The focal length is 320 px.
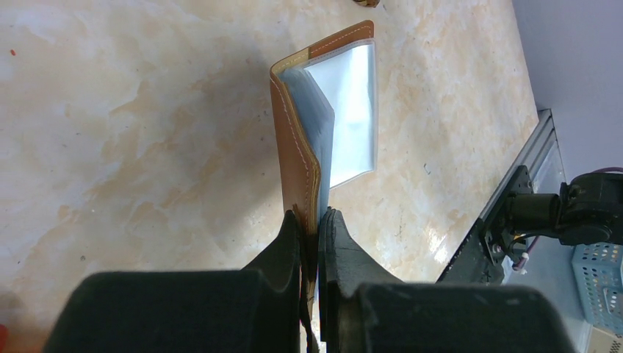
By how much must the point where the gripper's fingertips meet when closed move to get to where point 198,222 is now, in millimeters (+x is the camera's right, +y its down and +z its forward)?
(-76, 10, 54)

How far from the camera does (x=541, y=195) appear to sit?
0.46 m

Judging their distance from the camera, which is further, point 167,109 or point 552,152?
point 552,152

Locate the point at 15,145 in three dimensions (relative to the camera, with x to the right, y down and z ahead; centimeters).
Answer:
(-14.4, -1.5, 15.0)

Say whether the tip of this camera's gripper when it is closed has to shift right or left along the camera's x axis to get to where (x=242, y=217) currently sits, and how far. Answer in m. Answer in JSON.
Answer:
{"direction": "left", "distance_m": 0.052}

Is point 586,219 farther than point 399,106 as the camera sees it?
Yes

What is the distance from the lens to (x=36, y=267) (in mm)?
153

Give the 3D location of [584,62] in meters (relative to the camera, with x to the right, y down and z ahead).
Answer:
(0.496, -0.210, 0.581)

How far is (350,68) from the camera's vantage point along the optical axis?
0.556 feet

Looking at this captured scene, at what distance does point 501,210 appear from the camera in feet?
1.55

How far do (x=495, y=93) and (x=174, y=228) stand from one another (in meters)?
0.51

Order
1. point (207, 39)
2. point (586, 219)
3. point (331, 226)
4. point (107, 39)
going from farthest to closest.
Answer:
point (586, 219)
point (207, 39)
point (107, 39)
point (331, 226)

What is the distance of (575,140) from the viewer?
2.187ft

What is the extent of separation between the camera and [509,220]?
0.48m

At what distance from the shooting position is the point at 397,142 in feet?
1.10

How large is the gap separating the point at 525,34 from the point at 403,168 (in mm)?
483

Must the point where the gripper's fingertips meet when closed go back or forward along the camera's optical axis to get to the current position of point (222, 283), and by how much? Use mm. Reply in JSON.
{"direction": "back", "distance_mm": 116}

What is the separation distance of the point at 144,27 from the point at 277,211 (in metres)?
0.15

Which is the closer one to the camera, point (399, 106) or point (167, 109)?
point (167, 109)

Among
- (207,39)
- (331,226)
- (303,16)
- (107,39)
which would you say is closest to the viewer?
(331,226)

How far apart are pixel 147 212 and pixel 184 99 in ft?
0.24

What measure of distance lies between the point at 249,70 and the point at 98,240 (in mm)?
144

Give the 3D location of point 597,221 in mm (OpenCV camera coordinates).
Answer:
(345, 55, 385)

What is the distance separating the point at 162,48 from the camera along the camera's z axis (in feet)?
0.63

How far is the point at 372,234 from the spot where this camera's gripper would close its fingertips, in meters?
0.17

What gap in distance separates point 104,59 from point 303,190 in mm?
146

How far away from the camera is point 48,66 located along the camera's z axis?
0.16m
